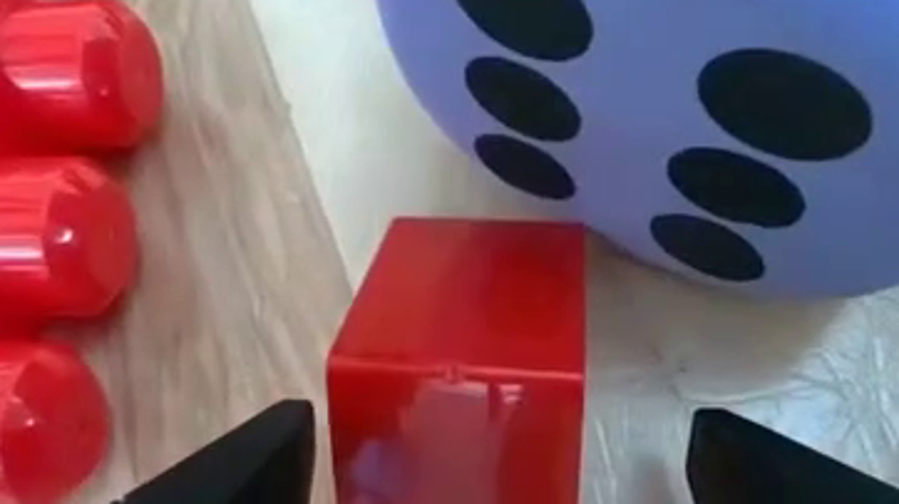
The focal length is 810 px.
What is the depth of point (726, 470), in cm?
9.5
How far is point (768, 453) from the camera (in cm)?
8.8
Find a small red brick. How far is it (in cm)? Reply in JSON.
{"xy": [453, 425], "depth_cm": 9.9}
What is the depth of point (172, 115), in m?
0.16
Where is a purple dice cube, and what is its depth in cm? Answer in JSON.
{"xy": [763, 36], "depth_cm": 7.3}
